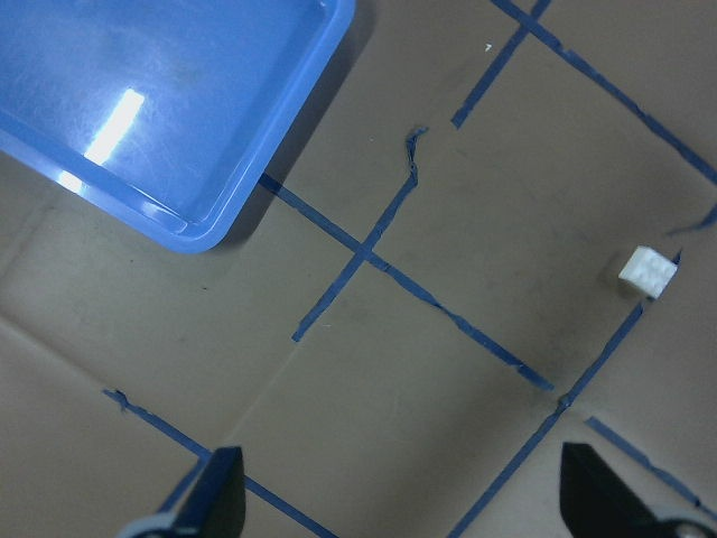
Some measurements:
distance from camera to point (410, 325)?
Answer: 0.472 meters
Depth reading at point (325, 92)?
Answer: 0.443 meters
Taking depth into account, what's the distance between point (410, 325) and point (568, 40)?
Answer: 0.280 meters
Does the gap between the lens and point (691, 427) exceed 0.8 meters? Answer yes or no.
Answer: no
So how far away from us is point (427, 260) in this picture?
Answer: 0.464 meters
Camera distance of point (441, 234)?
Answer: 0.462 meters
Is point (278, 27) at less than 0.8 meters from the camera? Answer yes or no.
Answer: yes
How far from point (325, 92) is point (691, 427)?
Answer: 0.462 meters
